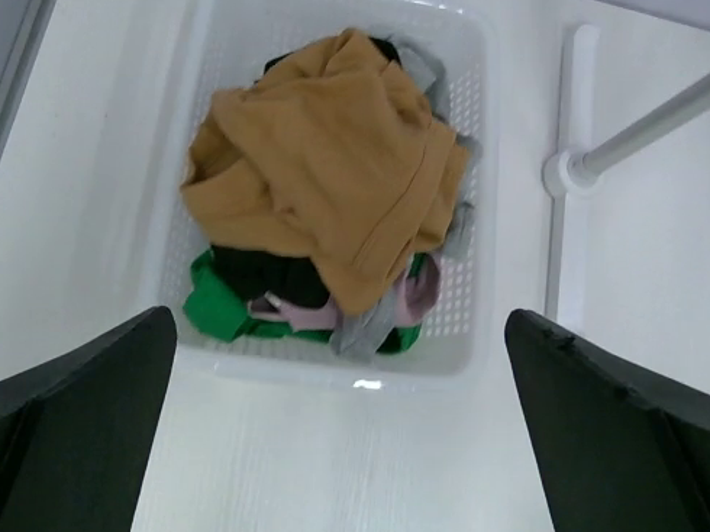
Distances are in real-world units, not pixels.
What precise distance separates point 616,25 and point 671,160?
180 mm

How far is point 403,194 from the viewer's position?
1.243 ft

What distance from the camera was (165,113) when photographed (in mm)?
538

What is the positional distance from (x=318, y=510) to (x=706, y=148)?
1.927ft

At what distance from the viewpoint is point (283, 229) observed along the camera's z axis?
1.322 ft

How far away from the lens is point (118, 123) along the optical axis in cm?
52.7

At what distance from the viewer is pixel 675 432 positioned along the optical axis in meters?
0.075

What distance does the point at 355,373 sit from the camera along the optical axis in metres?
0.416

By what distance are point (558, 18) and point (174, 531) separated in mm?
670

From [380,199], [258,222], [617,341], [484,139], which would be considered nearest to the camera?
[380,199]

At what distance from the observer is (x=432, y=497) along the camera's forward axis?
50.9cm

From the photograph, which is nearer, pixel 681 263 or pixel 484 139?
pixel 484 139

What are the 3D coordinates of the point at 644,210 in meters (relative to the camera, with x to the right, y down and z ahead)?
(0.318, -0.061, 0.618)

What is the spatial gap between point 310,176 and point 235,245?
83 millimetres

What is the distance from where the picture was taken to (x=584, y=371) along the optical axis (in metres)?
0.102

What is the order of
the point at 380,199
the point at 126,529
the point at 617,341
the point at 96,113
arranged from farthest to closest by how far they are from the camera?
the point at 617,341 → the point at 96,113 → the point at 380,199 → the point at 126,529

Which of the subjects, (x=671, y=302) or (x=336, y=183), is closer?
(x=336, y=183)

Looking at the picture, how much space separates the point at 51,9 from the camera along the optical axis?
0.545m

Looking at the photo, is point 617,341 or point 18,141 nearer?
point 18,141

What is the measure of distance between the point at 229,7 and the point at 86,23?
0.534 ft

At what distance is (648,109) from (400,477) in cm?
50.0

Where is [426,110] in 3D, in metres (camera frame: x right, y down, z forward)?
(0.055, -0.120, 0.432)

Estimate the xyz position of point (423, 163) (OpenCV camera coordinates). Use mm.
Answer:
(47, -71, 389)
